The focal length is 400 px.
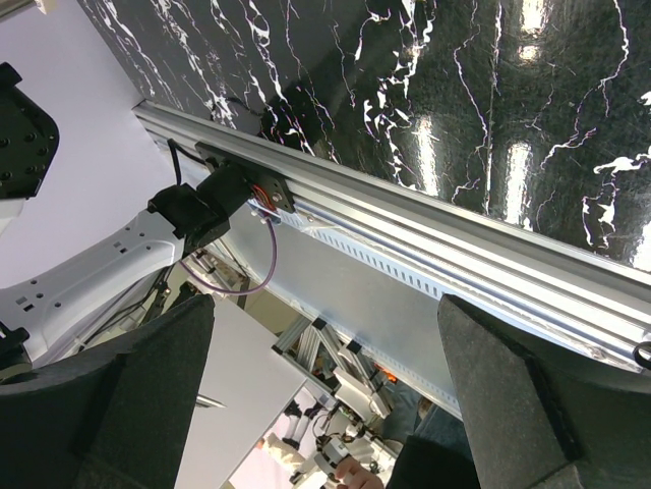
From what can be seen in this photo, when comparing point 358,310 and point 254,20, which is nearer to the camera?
point 254,20

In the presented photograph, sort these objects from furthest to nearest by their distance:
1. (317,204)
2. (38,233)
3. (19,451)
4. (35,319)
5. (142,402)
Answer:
(38,233), (317,204), (35,319), (142,402), (19,451)

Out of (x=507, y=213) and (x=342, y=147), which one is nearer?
(x=507, y=213)

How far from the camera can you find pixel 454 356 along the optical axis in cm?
12.9

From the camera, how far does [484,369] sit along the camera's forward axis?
0.104 metres

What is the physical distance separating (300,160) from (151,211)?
0.198 m

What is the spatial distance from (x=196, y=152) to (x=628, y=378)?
0.670 m

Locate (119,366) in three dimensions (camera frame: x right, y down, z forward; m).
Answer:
(-0.044, 0.025, 0.084)

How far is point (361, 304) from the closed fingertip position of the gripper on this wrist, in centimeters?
53.4

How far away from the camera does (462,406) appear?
12.2cm

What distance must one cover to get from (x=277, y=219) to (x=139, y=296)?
47.1 centimetres

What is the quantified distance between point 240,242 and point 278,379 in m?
1.760

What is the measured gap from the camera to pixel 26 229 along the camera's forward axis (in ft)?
2.214

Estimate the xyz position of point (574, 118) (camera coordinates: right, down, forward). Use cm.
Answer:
(13.4, -7.1, 21.5)

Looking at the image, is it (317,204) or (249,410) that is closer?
(317,204)

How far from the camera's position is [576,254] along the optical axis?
0.285m

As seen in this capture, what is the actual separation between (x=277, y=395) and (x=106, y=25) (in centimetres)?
222.3

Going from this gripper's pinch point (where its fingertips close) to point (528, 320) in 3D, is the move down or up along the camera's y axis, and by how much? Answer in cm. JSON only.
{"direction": "down", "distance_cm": 4.9}

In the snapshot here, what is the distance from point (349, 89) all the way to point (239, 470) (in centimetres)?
248.3

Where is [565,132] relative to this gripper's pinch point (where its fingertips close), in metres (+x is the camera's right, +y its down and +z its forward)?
(0.136, -0.085, 0.075)

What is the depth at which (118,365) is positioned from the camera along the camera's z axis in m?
0.084

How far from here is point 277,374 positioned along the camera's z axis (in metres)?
2.495

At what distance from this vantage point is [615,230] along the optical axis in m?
0.249

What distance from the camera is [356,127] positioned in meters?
0.345

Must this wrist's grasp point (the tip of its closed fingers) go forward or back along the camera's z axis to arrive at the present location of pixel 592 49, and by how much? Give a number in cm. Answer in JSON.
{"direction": "forward", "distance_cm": 3.7}

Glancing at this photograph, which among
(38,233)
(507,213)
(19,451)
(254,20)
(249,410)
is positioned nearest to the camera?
(19,451)

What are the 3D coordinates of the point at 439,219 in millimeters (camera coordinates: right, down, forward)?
(100, -27, 362)
